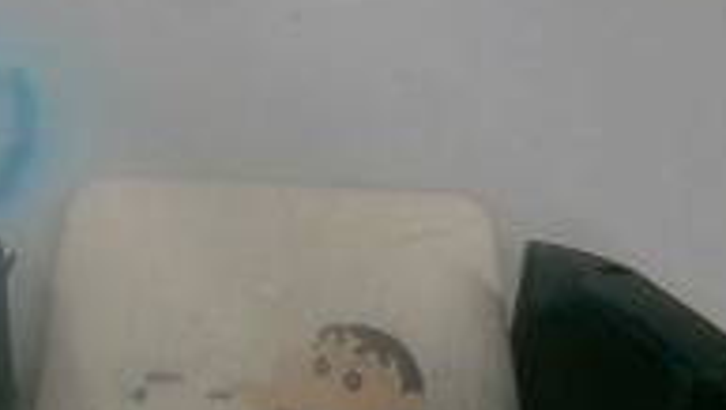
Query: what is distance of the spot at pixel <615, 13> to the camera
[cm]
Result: ~14.8 cm
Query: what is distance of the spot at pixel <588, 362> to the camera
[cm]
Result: ~8.3 cm
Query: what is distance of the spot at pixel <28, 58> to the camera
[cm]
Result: ~12.3 cm
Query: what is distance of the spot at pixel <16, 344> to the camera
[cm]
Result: ~9.6 cm
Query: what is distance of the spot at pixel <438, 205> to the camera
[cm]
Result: ~11.8 cm
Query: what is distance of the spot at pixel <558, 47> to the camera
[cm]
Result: ~14.2 cm
